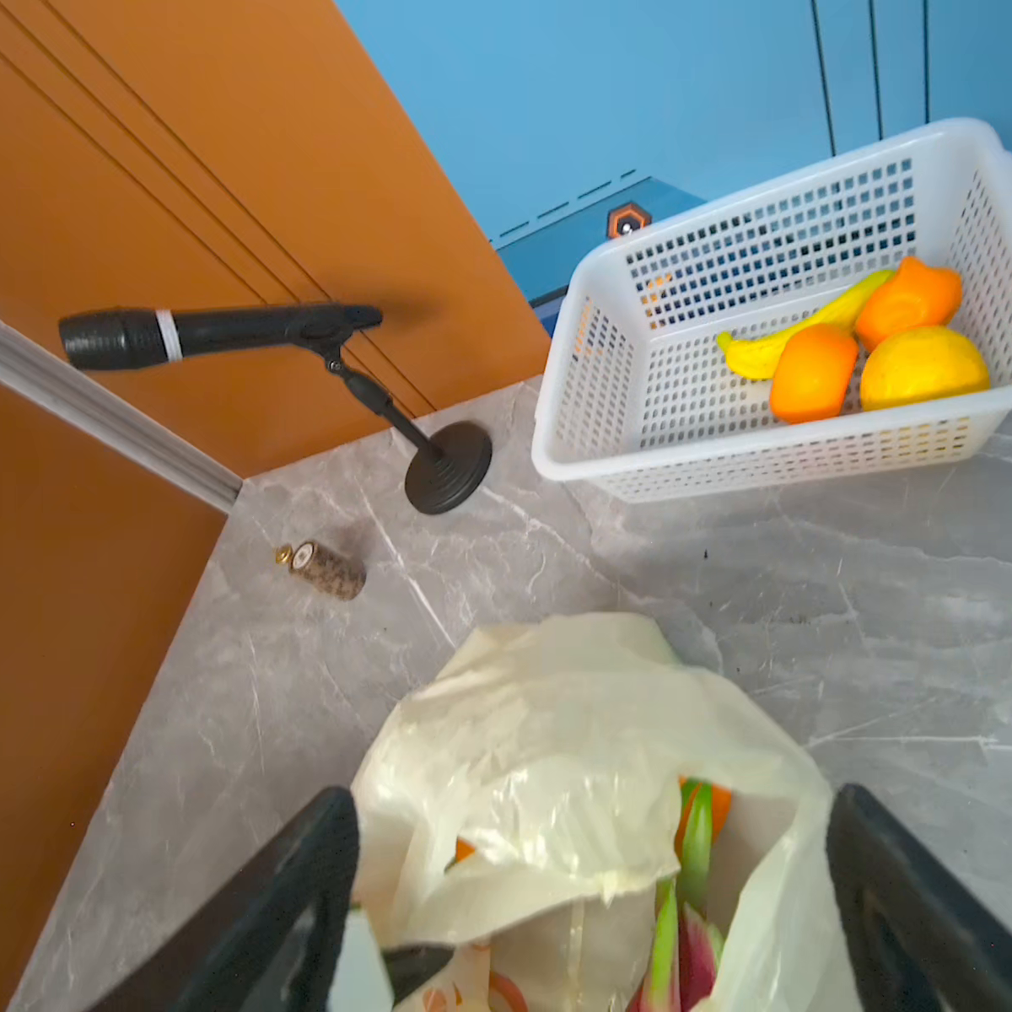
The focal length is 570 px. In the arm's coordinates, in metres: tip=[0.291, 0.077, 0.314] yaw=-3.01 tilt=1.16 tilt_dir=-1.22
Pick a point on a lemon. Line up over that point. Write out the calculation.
Lemon: at (923, 368)
Where the gripper would land: (834, 902)
Error right in the image ≈ 0.131 m
Error up in the image ≈ 0.260 m
Image right, in the arm's axes = (cos(yaw), sin(yaw)) = (cos(-3.01), sin(-3.01)) = (-0.991, -0.131)
Image up, in the arm's axes = (-sin(yaw), cos(yaw)) = (0.131, -0.991)
Move = error right × image right + error up × image up = 0.131 × (-0.991, -0.131) + 0.260 × (0.131, -0.991) = (-0.096, -0.275) m
Target = tip + move = (0.291, 0.077) + (-0.096, -0.275) = (0.195, -0.198) m
Length of the move = √((-0.096)² + (-0.275)²) = 0.291 m
Lined up before the move (within 0.02 m)? 0.291 ≥ 0.02, so no
